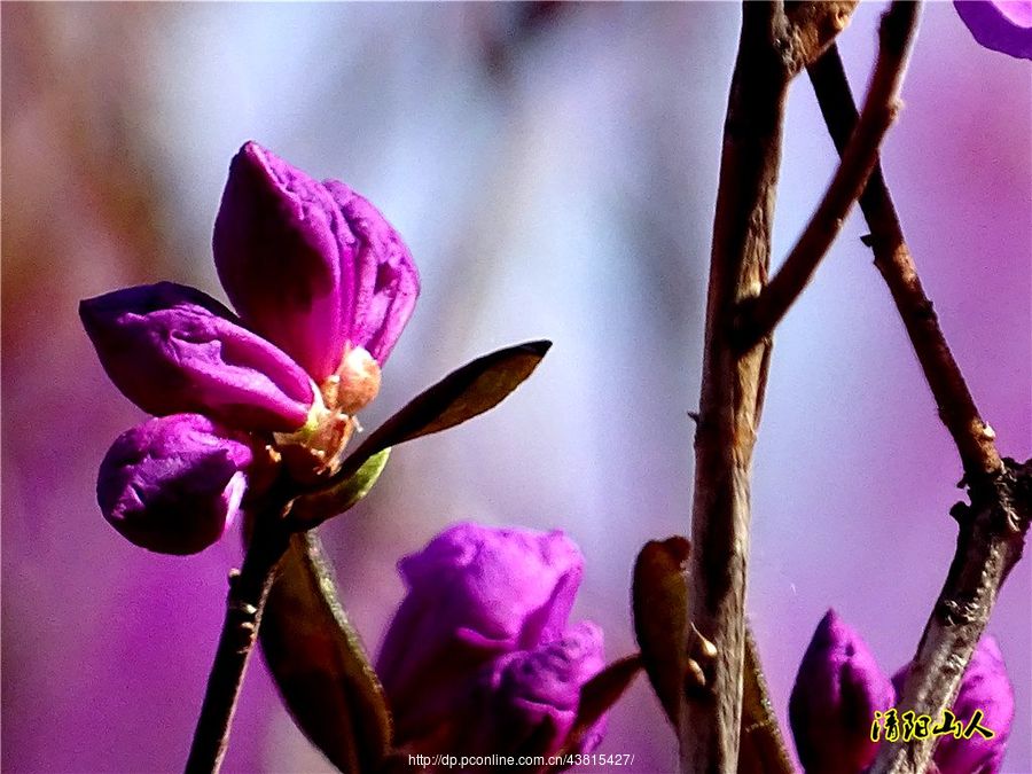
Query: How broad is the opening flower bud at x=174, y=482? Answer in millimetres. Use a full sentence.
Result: The estimated width of the opening flower bud at x=174, y=482 is 12 millimetres.
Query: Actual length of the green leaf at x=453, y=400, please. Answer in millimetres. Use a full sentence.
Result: The physical length of the green leaf at x=453, y=400 comes to roughly 22 millimetres.
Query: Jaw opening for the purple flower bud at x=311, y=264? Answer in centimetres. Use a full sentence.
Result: To fit around the purple flower bud at x=311, y=264, the fingers should spread 1.6 centimetres.
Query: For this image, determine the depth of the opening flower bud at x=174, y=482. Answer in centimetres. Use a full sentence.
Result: The camera sees the opening flower bud at x=174, y=482 at a depth of 15.7 centimetres.
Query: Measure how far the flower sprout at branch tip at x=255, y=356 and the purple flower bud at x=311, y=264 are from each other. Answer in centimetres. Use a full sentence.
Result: A straight line from the flower sprout at branch tip at x=255, y=356 to the purple flower bud at x=311, y=264 would be 1.0 centimetres long.
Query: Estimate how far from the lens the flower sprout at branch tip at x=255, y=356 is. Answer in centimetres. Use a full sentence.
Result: The distance between the lens and the flower sprout at branch tip at x=255, y=356 is 16.7 centimetres.
